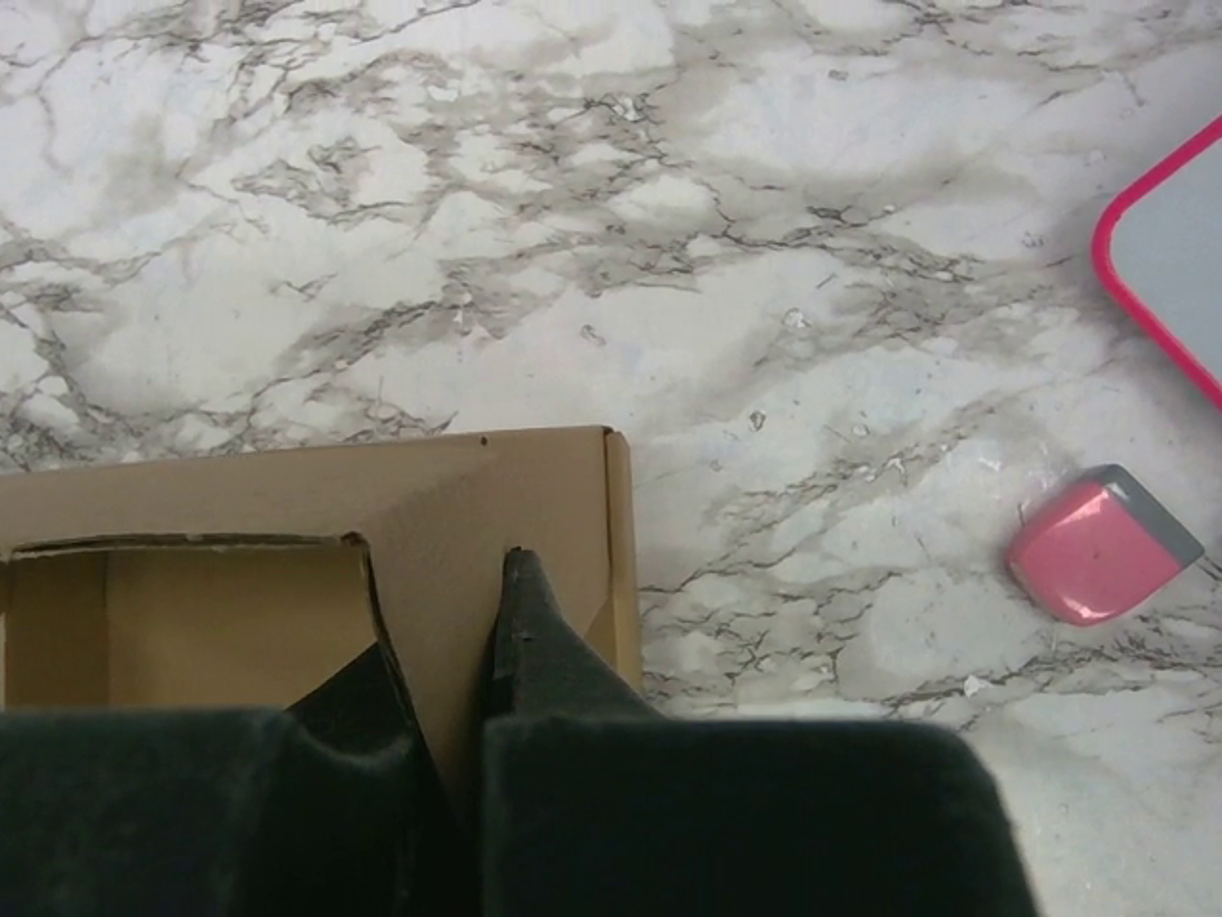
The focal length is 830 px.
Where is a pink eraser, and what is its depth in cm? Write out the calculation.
Position in the image: (1098, 549)
Opposite edges: (1034, 599), (1158, 503)
Apparent span = √((1158 − 1034)² + (599 − 503)²) = 157 px
Physical span ≈ 5.4 cm
Depth = focal length × physical span ÷ apparent span = 830 × 5.4 ÷ 157 = 28.5 cm
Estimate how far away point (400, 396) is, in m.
0.380
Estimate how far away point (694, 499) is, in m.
0.350
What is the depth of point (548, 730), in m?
0.034
